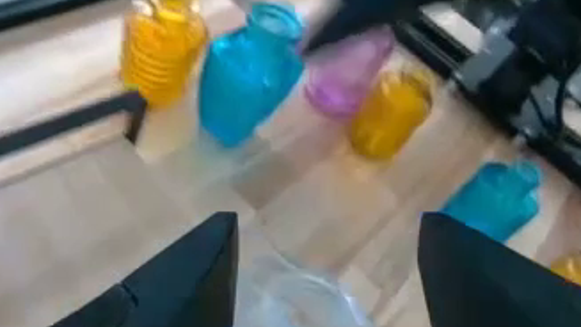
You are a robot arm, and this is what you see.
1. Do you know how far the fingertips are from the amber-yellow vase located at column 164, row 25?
396 mm.
